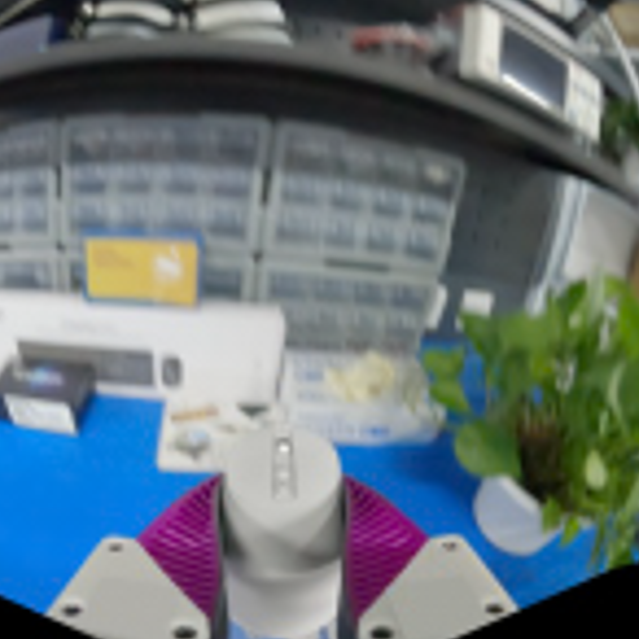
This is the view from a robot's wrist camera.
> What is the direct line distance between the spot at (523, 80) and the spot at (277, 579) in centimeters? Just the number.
44.6
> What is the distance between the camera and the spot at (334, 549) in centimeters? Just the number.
11.8
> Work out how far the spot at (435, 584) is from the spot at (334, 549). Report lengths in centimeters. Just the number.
5.3
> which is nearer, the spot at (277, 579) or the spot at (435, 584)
spot at (435, 584)
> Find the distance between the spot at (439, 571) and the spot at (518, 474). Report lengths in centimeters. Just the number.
27.5
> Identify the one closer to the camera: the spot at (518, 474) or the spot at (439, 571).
spot at (439, 571)
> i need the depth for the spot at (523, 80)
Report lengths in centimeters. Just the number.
29.2
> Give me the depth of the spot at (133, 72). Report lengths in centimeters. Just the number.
37.6
